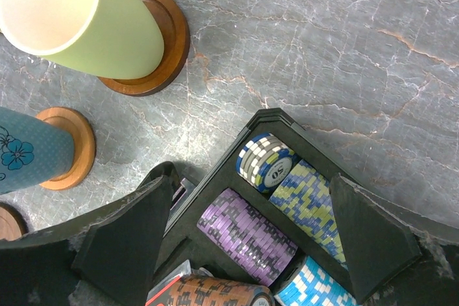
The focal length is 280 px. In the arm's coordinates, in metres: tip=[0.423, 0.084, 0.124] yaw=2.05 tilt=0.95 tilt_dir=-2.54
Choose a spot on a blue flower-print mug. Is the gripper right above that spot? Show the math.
Blue flower-print mug: pixel (25, 146)
Going straight down, the gripper lands at: (263, 177)
Gap right in the picture ≈ -0.198 m
Gap up in the picture ≈ 0.024 m
Picture right, in the arm's axes = (cos(yaw), sin(yaw)) = (cos(2.05), sin(2.05)) = (-0.461, 0.887)
Picture up, in the arm's axes = (-sin(yaw), cos(yaw)) = (-0.887, -0.461)
Move = gap right × picture right + gap up × picture up = -0.198 × (-0.461, 0.887) + 0.024 × (-0.887, -0.461) = (0.070, -0.187) m
New position = tip + move = (0.423, 0.084) + (0.070, -0.187) = (0.493, -0.103) m
Distance to move = √(0.070² + (-0.187)²) = 0.200 m
Lined up (within 0.02 m)? 0.200 ≥ 0.02, so no
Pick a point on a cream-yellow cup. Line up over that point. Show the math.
Cream-yellow cup: pixel (92, 31)
Going straight down, the gripper lands at: (263, 177)
Gap right in the picture ≈ -0.106 m
Gap up in the picture ≈ 0.096 m
Picture right, in the arm's axes = (cos(yaw), sin(yaw)) = (cos(2.05), sin(2.05)) = (-0.461, 0.887)
Picture up, in the arm's axes = (-sin(yaw), cos(yaw)) = (-0.887, -0.461)
Move = gap right × picture right + gap up × picture up = -0.106 × (-0.461, 0.887) + 0.096 × (-0.887, -0.461) = (-0.036, -0.138) m
New position = tip + move = (0.423, 0.084) + (-0.036, -0.138) = (0.387, -0.054) m
Distance to move = √((-0.036)² + (-0.138)²) = 0.143 m
Lined up to begin with (within 0.02 m)? 0.143 ≥ 0.02, so no
